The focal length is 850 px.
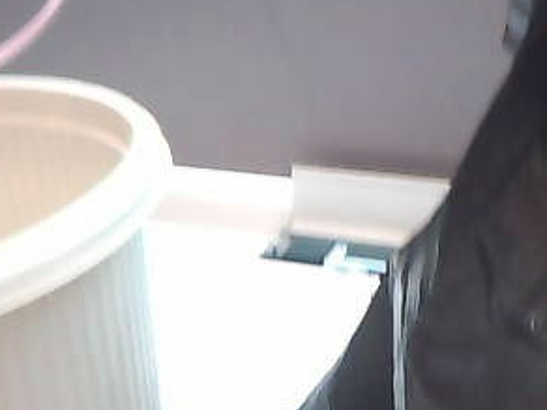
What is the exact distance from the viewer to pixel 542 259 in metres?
0.229

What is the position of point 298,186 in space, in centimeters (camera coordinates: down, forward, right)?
(-1.9, 84.9, 2.5)

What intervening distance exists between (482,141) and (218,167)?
0.687 meters

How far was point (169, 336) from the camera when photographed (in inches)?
27.02

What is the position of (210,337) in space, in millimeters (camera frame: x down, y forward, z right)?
(105, 678, -49)

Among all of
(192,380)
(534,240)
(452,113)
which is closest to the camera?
(534,240)

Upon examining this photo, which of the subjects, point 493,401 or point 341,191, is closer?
point 493,401

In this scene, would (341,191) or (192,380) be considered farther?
(341,191)

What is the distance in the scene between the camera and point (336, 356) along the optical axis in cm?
63.9

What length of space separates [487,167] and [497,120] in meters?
0.014

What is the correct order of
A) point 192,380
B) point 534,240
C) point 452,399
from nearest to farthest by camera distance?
point 534,240 → point 452,399 → point 192,380

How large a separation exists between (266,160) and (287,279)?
191 mm

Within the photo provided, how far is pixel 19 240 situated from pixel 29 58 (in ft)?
2.383

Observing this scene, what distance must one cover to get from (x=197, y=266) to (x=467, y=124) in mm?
283

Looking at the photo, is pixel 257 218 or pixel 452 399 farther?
pixel 257 218

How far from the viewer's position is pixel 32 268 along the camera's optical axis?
28.3 cm

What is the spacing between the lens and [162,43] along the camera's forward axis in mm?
884

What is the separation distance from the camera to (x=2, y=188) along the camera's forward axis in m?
0.465

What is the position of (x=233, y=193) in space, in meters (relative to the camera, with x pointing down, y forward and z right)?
(-0.012, 0.917, -0.043)

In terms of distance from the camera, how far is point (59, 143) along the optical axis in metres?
0.440

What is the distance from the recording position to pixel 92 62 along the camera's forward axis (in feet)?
3.061

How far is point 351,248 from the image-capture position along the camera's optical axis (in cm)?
79.1

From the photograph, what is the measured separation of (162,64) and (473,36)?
0.327 m
